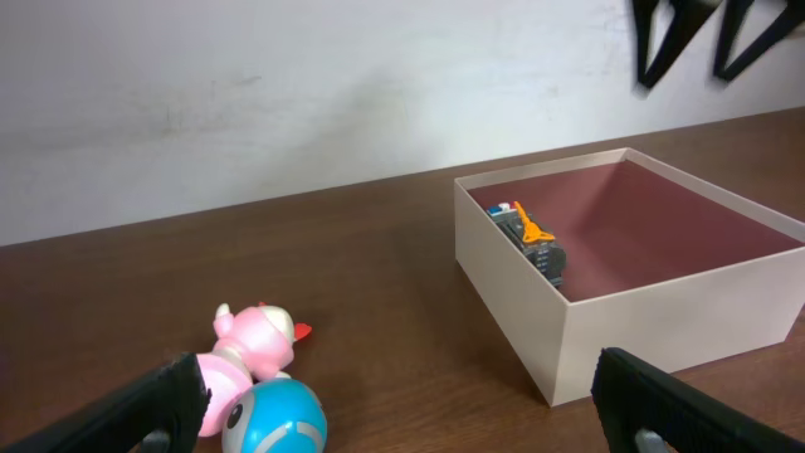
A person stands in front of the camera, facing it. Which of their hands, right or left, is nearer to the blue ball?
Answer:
right
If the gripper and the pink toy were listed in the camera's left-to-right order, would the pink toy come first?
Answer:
yes
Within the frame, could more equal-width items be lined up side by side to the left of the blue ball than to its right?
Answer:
no
